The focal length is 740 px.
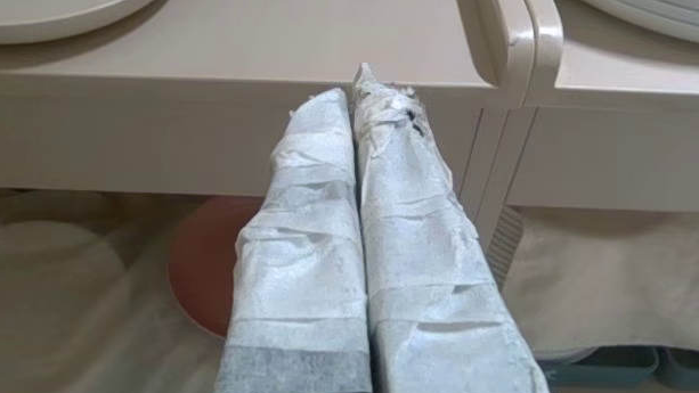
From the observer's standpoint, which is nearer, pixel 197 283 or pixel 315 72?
pixel 315 72

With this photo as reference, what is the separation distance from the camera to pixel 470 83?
1.285 feet

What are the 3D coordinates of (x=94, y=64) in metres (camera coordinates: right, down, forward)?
(-0.135, -0.070, 0.376)

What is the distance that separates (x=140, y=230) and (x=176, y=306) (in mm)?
112

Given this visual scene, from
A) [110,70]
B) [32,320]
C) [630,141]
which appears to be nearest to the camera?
[110,70]

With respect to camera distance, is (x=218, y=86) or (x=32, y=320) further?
(x=32, y=320)

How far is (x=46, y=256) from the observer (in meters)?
0.800

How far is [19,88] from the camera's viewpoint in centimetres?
37.3

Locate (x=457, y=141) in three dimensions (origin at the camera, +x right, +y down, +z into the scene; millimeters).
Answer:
(60, -31, 419)

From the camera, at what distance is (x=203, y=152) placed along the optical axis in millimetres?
413

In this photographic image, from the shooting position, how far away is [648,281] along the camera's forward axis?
28.22 inches

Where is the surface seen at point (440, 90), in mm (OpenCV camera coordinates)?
(47, -56, 391)

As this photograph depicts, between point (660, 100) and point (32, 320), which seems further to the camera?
point (32, 320)

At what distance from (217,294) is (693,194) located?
46.5cm

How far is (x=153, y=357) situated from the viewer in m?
0.730

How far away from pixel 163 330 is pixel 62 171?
36.0cm

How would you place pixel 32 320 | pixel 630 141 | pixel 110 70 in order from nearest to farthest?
pixel 110 70 < pixel 630 141 < pixel 32 320

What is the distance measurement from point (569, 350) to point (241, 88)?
54.6cm

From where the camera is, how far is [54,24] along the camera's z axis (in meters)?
0.361

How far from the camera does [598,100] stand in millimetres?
402

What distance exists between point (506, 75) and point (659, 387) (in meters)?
0.607

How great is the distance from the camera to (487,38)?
417 mm

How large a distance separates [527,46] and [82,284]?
22.49 inches
